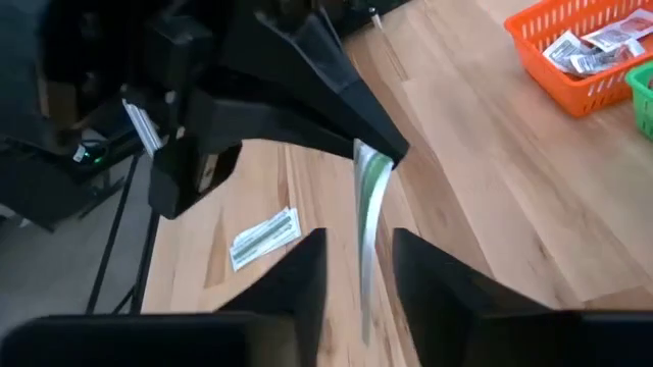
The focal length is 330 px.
which is farther from the gripper fingertips, the green basket near (638, 76) or the orange basket near (536, 27)? Format: JSON
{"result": "orange basket"}

Is the white packet near (634, 27) to the left or right of the orange basket near (536, 27) in the image? Format: JSON
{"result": "right"}

fingertips past the white packet near (634, 27) after moving the gripper 110 mm forward? Format: JSON
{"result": false}

